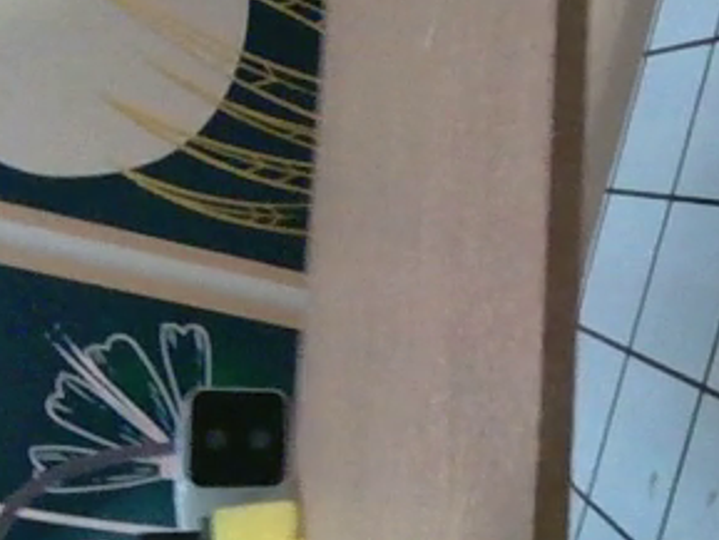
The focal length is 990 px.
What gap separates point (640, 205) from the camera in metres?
0.639

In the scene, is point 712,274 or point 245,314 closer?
point 712,274

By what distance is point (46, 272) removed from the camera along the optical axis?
2.398ft

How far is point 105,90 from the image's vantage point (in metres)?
0.723

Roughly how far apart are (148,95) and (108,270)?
127mm

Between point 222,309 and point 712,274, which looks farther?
point 222,309

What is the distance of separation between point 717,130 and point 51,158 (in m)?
0.453

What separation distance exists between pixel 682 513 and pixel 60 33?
52.1cm

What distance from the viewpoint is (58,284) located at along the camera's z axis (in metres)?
0.733

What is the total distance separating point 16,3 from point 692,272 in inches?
19.17

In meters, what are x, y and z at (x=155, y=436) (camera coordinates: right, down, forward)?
(-0.150, 0.125, 0.752)

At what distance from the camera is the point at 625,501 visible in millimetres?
562

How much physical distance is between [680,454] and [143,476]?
41.5 cm

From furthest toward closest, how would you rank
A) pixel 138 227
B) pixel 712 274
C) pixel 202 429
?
pixel 138 227 > pixel 712 274 > pixel 202 429

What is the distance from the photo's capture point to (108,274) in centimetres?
73.6

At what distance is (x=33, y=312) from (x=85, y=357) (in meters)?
0.048

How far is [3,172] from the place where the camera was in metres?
0.721

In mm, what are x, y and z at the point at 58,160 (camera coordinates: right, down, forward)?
(-208, -75, 725)

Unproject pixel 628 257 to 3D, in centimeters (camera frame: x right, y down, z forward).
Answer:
(17.8, -0.8, 63.7)

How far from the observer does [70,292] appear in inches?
28.92

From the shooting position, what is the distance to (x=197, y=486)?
403mm

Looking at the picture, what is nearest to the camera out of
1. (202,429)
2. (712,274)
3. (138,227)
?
(202,429)
